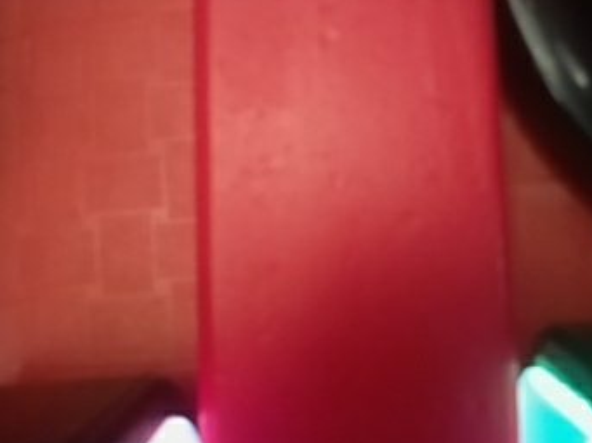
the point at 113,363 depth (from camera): 66 millimeters
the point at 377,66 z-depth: 53 millimeters
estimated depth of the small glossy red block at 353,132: 53 millimeters
